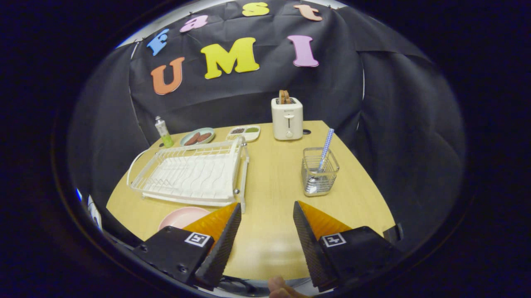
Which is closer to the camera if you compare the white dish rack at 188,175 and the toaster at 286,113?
the white dish rack

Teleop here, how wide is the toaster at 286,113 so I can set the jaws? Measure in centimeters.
11.9 centimeters

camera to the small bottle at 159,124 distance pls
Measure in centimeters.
51.3 centimeters

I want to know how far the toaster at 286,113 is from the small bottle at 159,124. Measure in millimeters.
651 millimeters

